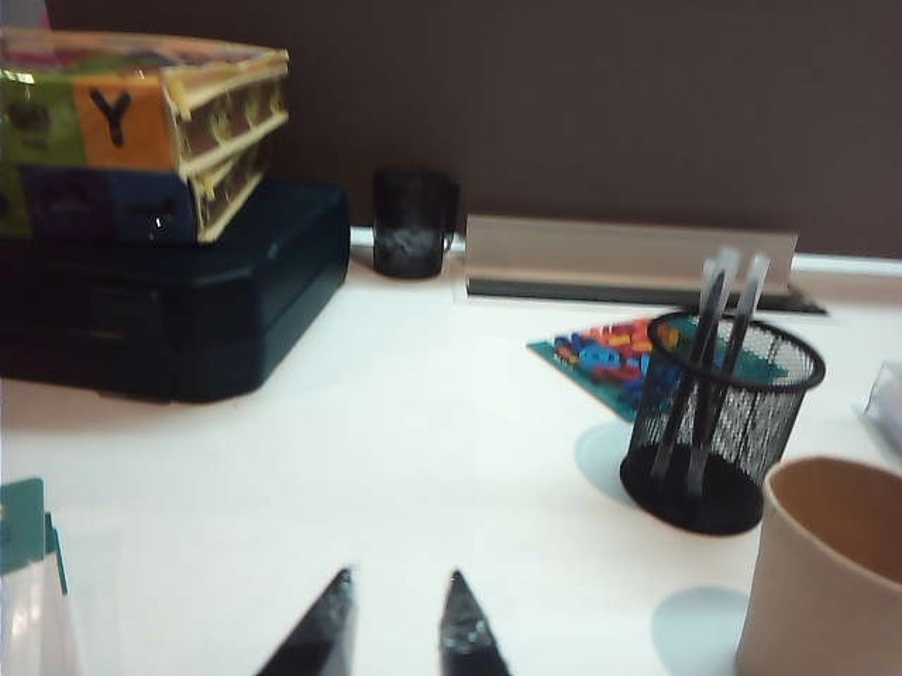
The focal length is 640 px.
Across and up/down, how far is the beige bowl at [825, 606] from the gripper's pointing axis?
133 mm right / 109 mm down
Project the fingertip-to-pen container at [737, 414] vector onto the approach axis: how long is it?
199 mm
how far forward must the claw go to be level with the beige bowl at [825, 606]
86 mm
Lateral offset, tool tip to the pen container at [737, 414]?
144 mm right
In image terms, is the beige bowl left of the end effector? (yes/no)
No
